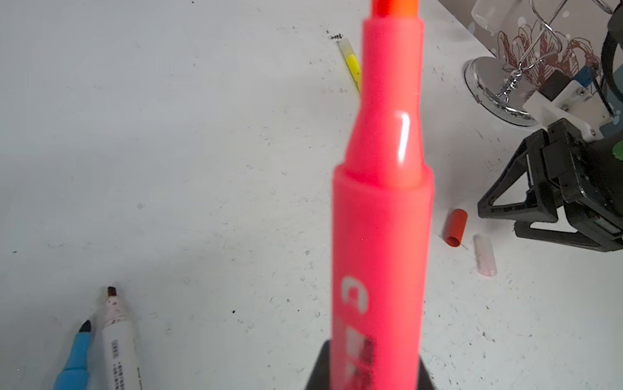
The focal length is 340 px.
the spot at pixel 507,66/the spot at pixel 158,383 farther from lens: the spot at pixel 507,66
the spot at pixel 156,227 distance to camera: 0.29 m
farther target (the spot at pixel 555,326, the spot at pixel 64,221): the spot at pixel 555,326
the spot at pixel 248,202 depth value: 0.32 m
